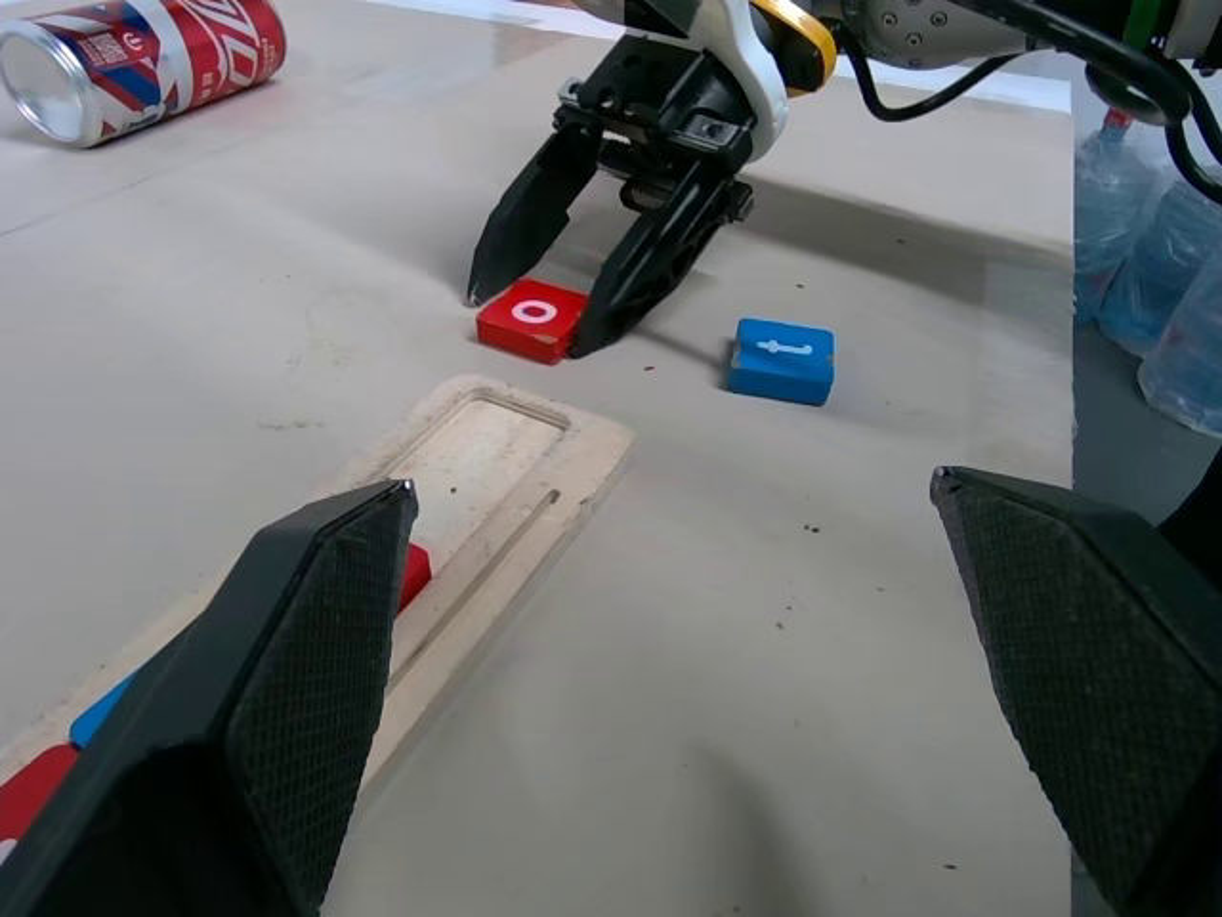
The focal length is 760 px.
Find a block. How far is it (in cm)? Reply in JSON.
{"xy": [783, 362], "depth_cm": 23.0}
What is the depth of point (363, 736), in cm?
8.1
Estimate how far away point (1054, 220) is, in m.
0.35
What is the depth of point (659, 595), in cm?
17.1
